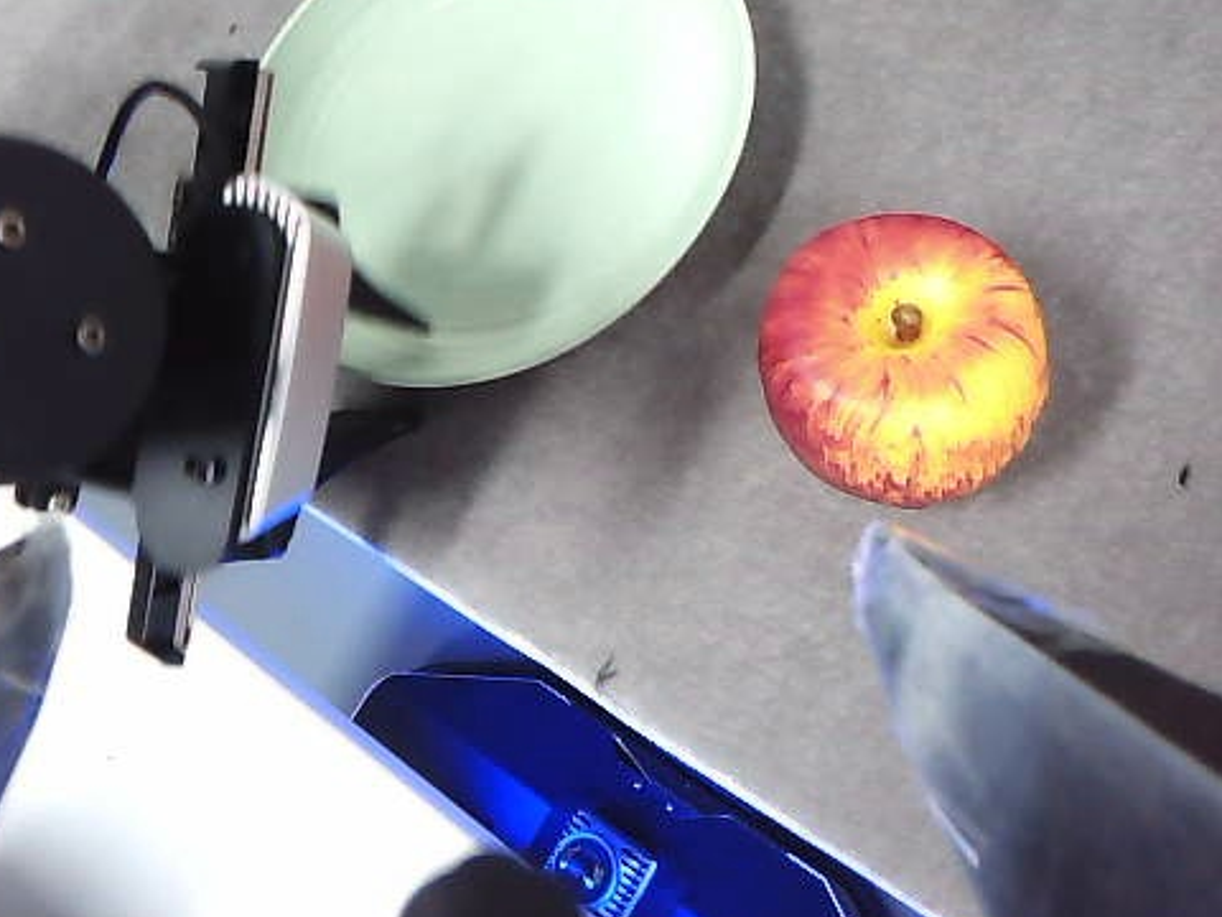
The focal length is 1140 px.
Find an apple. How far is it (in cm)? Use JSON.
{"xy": [902, 340], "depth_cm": 27.9}
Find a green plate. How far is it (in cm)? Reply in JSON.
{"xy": [512, 90], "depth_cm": 43.0}
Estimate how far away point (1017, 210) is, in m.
0.34
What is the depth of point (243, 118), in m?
0.28
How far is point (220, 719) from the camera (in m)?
0.38
